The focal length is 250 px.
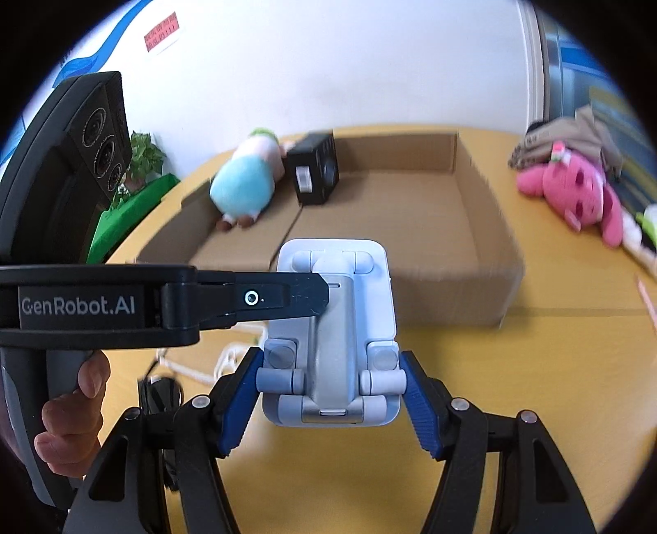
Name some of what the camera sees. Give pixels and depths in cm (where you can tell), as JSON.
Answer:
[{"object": "box", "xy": [411, 214], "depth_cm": 34.0}, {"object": "white cable", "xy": [188, 371]}]

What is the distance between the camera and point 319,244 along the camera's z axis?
0.15m

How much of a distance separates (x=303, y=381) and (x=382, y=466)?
11.7 cm

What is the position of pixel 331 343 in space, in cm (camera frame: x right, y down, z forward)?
(0.1, 2.5, 10.7)

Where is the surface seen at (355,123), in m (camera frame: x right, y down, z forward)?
(0.093, -0.595, 0.792)

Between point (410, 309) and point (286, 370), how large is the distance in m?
0.13

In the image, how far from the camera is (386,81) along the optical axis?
642 mm

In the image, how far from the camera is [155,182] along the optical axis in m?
1.02

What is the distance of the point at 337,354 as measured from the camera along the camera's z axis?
0.344ft

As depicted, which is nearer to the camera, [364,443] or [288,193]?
[364,443]

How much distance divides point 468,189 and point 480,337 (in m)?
0.23

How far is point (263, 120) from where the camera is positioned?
32.93 inches

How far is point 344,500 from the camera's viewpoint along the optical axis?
0.14 m

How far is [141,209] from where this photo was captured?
37.51 inches

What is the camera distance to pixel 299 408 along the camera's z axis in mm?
98

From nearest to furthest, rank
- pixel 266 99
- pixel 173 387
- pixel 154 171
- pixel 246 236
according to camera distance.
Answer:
pixel 173 387 → pixel 246 236 → pixel 266 99 → pixel 154 171

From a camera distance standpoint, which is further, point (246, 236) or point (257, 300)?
point (246, 236)

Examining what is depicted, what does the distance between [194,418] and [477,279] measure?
17.9cm
